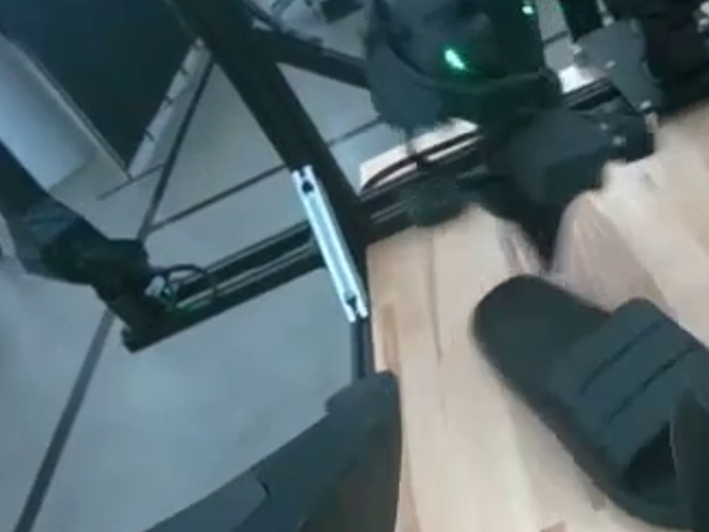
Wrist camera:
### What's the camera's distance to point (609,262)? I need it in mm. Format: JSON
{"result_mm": 544}

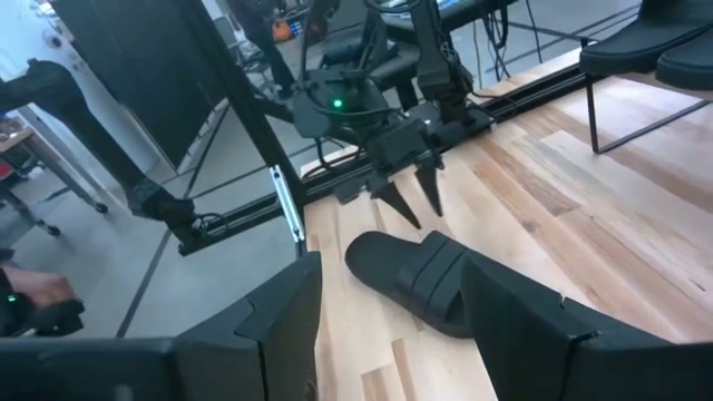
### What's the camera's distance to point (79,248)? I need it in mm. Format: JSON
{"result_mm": 3415}

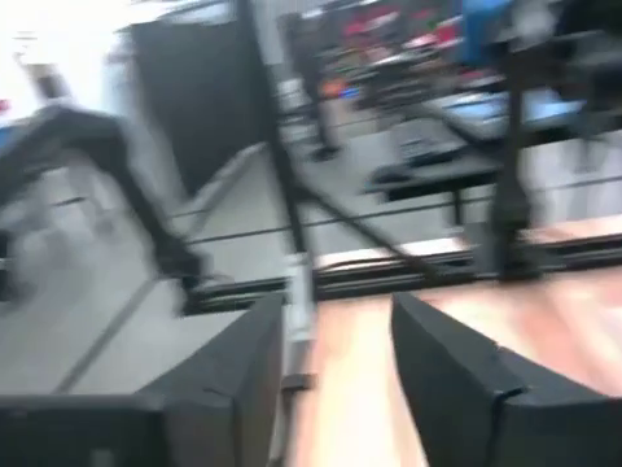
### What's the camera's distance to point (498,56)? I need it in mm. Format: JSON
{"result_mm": 530}

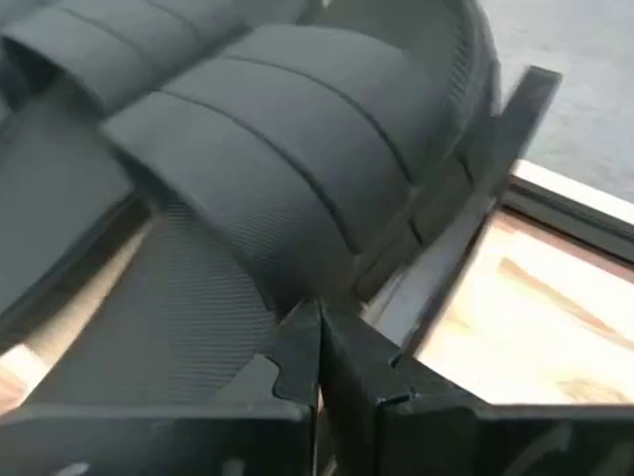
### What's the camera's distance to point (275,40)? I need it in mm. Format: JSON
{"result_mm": 144}

